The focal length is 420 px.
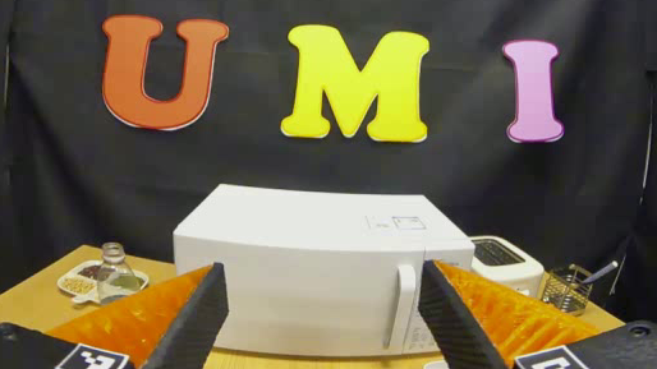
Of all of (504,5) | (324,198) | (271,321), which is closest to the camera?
(271,321)

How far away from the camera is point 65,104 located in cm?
79.3

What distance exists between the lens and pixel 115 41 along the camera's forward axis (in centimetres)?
79.7

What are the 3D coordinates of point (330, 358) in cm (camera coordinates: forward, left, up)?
(56.7, -0.2, -30.1)

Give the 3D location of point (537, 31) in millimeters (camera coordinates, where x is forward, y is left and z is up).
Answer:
(875, -541, 416)

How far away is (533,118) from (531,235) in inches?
13.41

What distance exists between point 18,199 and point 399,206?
89.0cm

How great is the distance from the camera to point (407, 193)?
37.27 inches

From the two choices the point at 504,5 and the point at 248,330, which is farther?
the point at 504,5

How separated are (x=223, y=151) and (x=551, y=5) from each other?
3.071 ft

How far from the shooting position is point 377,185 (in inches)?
37.20

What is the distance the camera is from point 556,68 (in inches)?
34.58

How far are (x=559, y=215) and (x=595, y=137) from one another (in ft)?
0.819

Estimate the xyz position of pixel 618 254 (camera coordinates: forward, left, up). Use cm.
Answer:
(97.6, -82.9, -29.4)

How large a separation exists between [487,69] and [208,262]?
0.788 meters

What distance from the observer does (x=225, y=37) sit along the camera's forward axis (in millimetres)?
847

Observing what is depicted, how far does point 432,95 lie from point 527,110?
0.804ft

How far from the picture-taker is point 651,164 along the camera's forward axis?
2.895 feet

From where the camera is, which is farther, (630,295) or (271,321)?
(630,295)

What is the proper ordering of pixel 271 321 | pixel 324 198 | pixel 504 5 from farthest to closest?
pixel 504 5 > pixel 324 198 > pixel 271 321

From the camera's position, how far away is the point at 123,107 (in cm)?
83.2

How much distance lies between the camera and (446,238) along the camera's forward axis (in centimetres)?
53.1

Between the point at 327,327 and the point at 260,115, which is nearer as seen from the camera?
the point at 327,327
